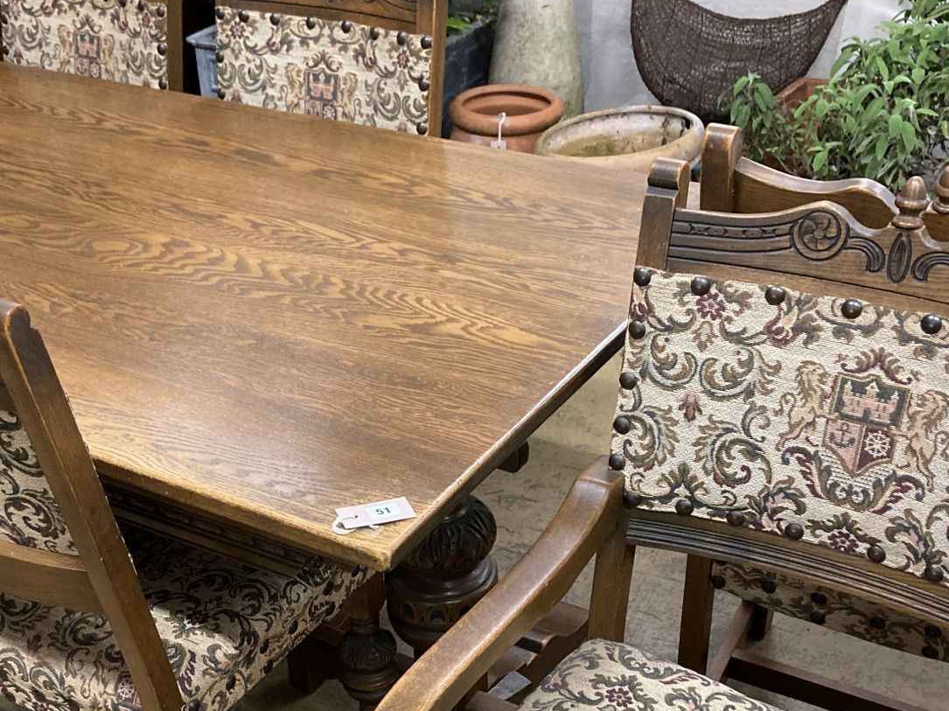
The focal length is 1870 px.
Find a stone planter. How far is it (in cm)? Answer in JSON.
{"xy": [458, 60], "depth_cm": 394.7}
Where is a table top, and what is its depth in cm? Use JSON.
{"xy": [164, 265], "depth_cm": 247.9}
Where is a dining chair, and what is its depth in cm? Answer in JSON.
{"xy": [37, 569], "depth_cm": 215.4}
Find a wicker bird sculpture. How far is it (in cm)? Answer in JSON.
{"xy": [708, 38], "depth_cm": 382.6}
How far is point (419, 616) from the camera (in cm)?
254.3
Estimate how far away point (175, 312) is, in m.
2.383
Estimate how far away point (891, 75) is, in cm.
320.5
